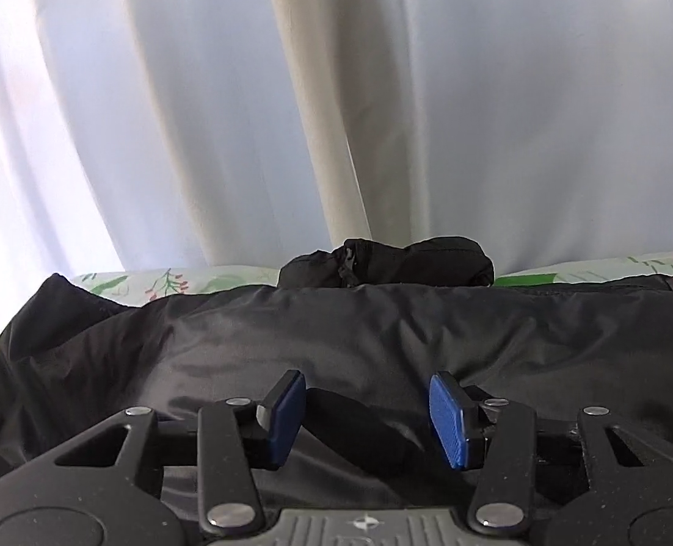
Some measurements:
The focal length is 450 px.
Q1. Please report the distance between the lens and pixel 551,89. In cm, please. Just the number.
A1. 37.7

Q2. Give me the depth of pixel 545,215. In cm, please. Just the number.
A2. 44.4

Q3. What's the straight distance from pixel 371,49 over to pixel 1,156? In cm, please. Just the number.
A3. 64.8

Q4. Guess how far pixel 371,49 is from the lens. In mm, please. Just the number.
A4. 410

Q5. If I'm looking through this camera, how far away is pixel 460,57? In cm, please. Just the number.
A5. 39.0

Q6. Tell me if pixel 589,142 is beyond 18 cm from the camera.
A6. Yes.

